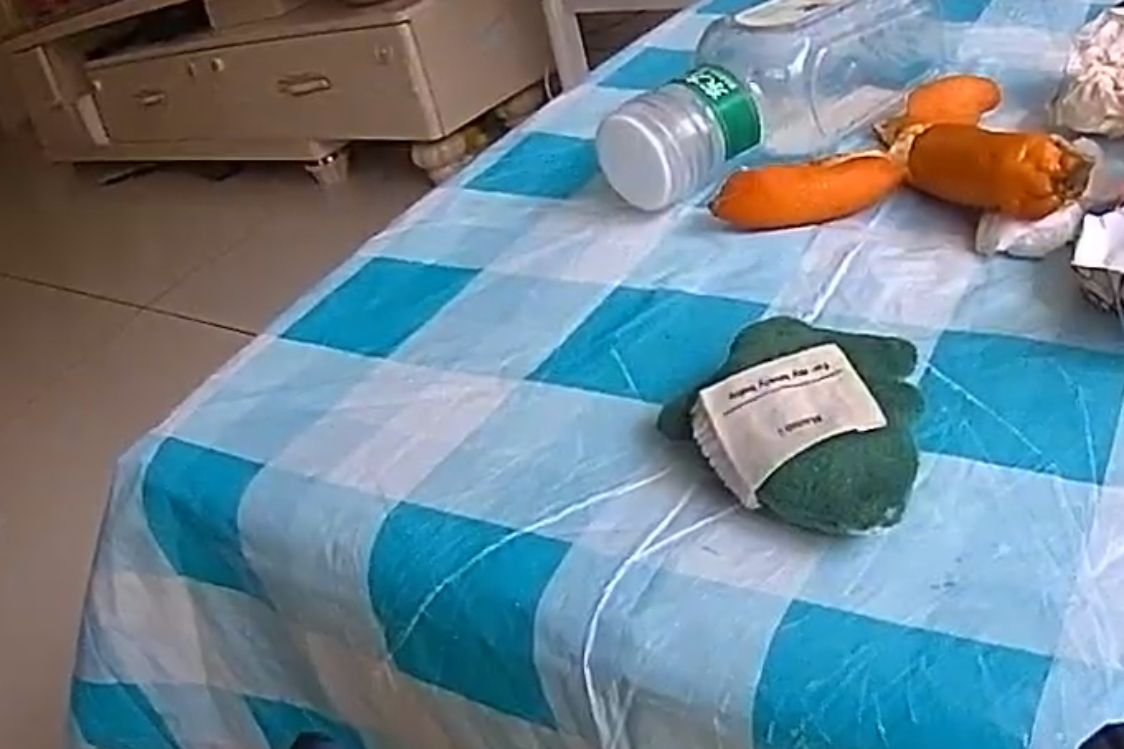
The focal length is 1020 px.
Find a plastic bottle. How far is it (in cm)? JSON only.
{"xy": [819, 60], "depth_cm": 34.6}
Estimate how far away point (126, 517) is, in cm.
29.8
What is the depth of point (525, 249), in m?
0.354
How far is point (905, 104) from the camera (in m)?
0.393
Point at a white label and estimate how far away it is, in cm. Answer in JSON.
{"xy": [793, 403], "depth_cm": 22.2}
